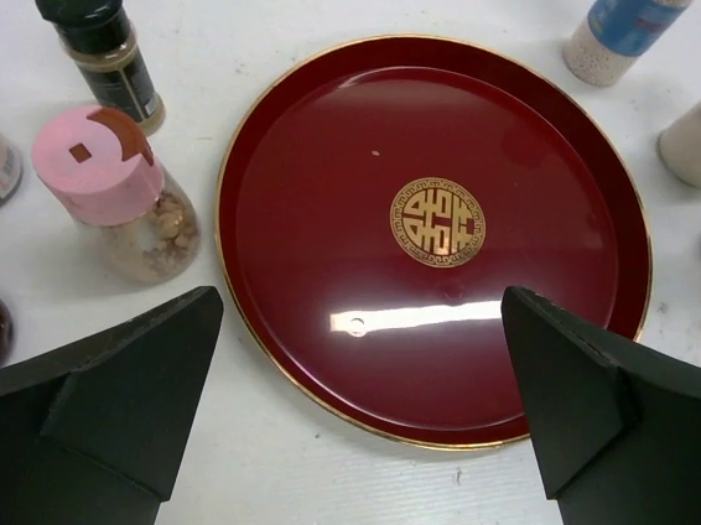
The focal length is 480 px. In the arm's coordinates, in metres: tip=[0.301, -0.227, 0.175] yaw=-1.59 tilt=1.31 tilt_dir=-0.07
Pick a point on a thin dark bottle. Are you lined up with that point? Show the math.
Thin dark bottle: pixel (99, 46)
Going straight down, the gripper lands at: (316, 377)
Offset right in the image ≈ -0.133 m
Offset up in the image ≈ 0.157 m
Image right, in the arm's axes = (cos(yaw), sin(yaw)) = (cos(-1.59), sin(-1.59)) = (-0.019, -1.000)
Image up, in the arm's axes = (-sin(yaw), cos(yaw)) = (1.000, -0.019)
Move = offset right × image right + offset up × image up = -0.133 × (-0.019, -1.000) + 0.157 × (1.000, -0.019) = (0.160, 0.130) m
Target = tip + move = (0.301, -0.227) + (0.160, 0.130) = (0.461, -0.097) m
Distance to move = √(0.160² + 0.130²) = 0.206 m
Lined up (within 0.02 m)? 0.206 ≥ 0.02, so no
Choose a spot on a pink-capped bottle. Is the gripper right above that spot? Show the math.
Pink-capped bottle: pixel (112, 188)
Going straight down, the gripper lands at: (316, 377)
Offset right in the image ≈ -0.101 m
Offset up in the image ≈ 0.062 m
Image right, in the arm's axes = (cos(yaw), sin(yaw)) = (cos(-1.59), sin(-1.59)) = (-0.019, -1.000)
Image up, in the arm's axes = (-sin(yaw), cos(yaw)) = (1.000, -0.019)
Move = offset right × image right + offset up × image up = -0.101 × (-0.019, -1.000) + 0.062 × (1.000, -0.019) = (0.064, 0.100) m
Target = tip + move = (0.301, -0.227) + (0.064, 0.100) = (0.365, -0.127) m
Distance to move = √(0.064² + 0.100²) = 0.119 m
Lined up (within 0.02 m)? 0.119 ≥ 0.02, so no
